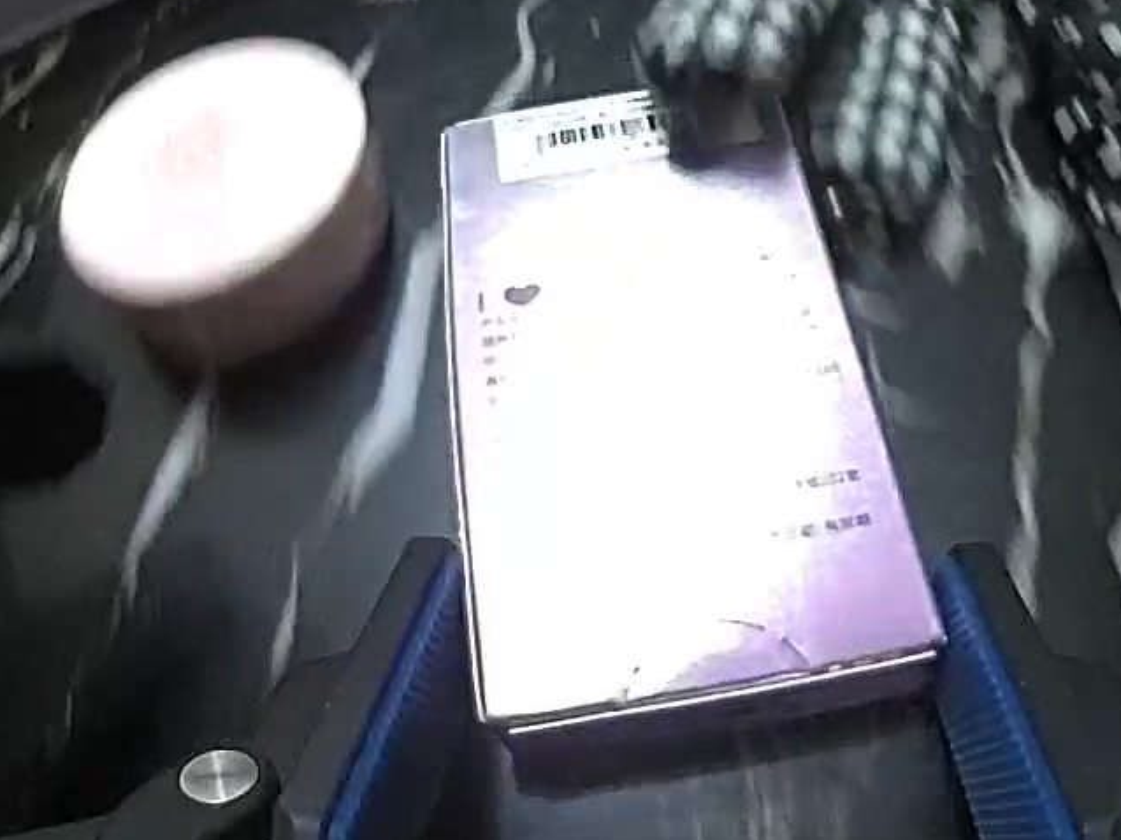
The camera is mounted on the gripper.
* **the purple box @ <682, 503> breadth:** 4.9 centimetres.
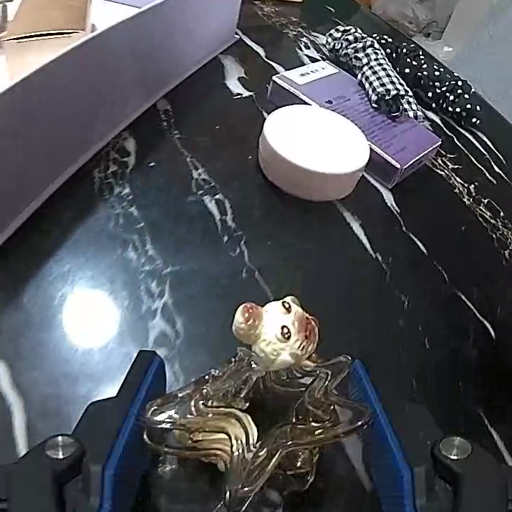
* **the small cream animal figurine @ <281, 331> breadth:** 1.6 centimetres.
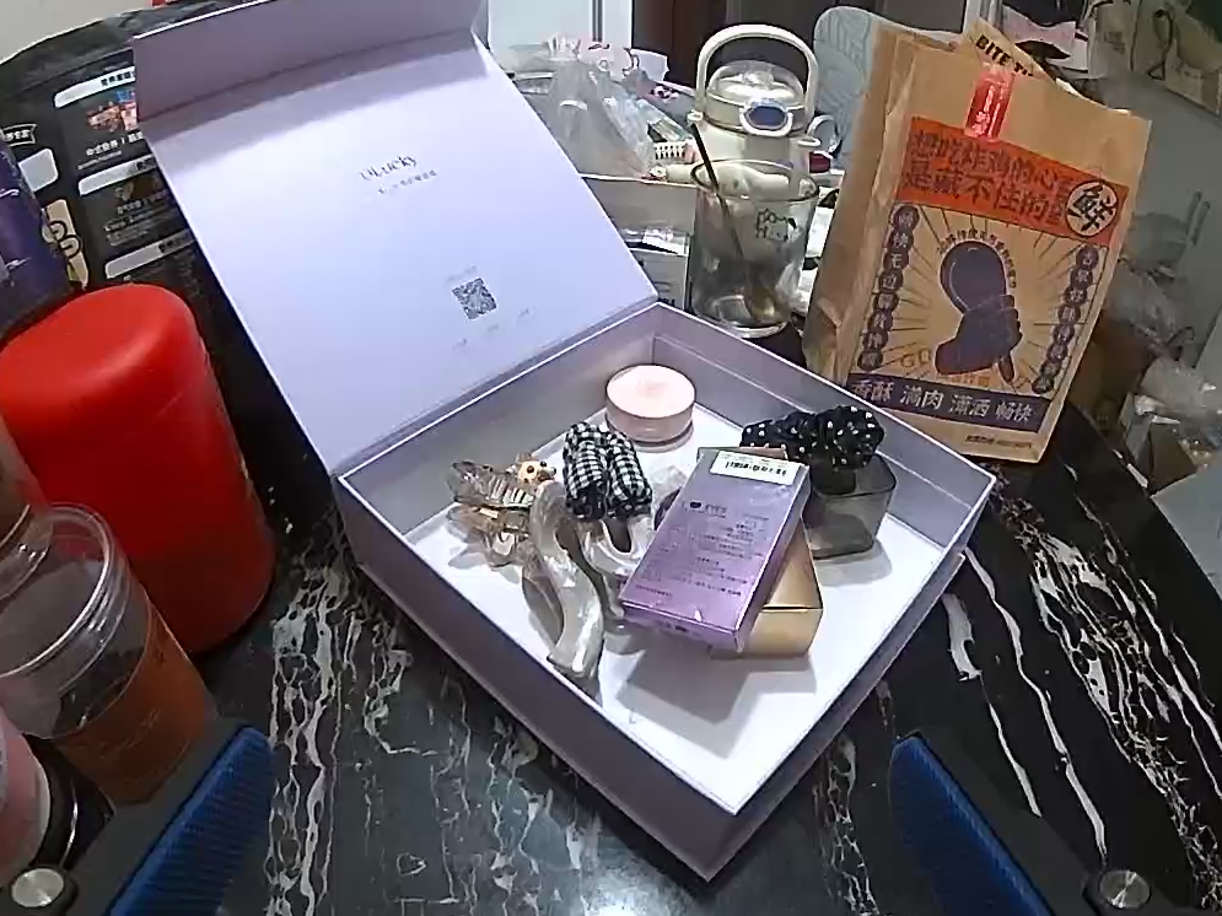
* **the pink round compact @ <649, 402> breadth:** 4.9 centimetres.
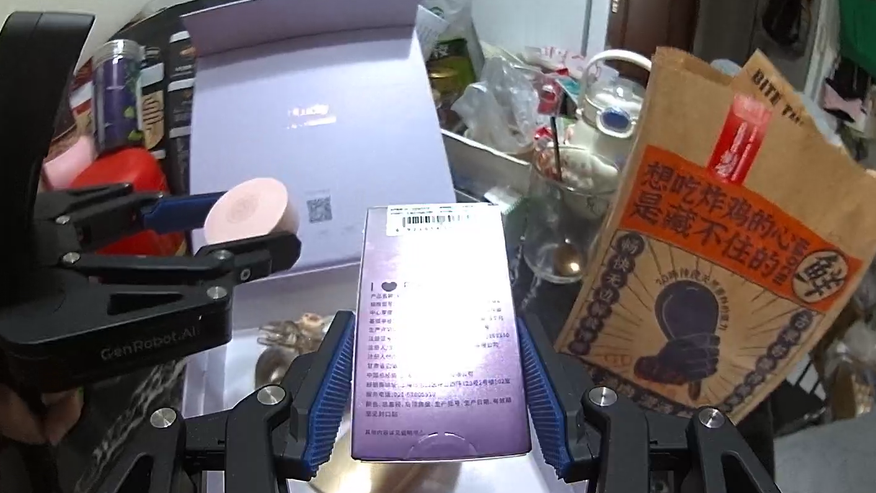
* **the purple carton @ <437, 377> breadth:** 4.8 centimetres.
